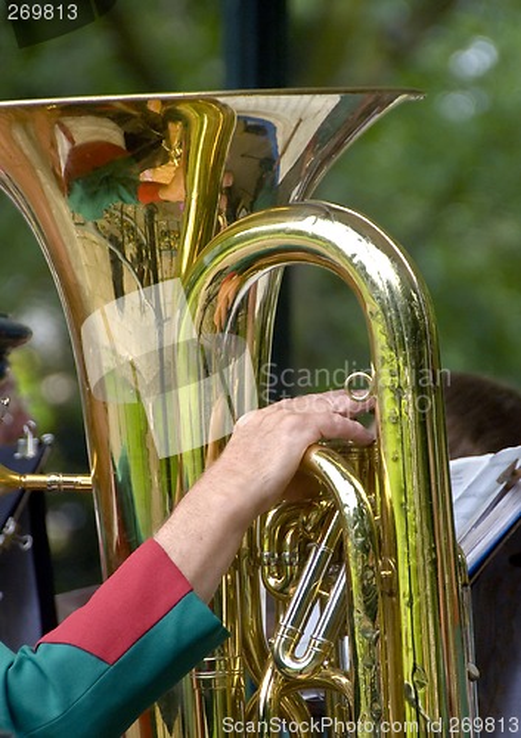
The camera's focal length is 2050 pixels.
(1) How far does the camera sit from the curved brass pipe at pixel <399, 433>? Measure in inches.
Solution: 79.0in
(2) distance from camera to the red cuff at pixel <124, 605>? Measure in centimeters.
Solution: 199.0cm
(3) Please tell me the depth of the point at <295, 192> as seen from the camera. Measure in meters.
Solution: 2.230m
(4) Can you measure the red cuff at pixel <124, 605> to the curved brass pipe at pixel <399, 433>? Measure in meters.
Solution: 0.315m
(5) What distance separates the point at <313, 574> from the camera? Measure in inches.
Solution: 84.0in
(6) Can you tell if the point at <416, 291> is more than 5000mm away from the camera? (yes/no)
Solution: no
